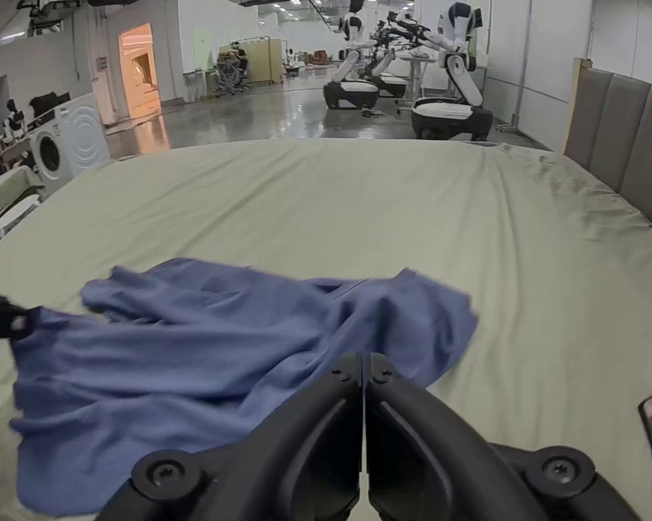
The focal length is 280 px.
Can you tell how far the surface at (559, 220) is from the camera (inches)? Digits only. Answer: 16.6
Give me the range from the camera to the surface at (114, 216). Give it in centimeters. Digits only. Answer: 54.3
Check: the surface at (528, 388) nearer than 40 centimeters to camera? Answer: yes
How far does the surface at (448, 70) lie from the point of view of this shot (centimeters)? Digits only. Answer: 185.4
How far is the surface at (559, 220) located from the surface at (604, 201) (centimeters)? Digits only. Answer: 26.1
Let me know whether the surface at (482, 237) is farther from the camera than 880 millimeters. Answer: no
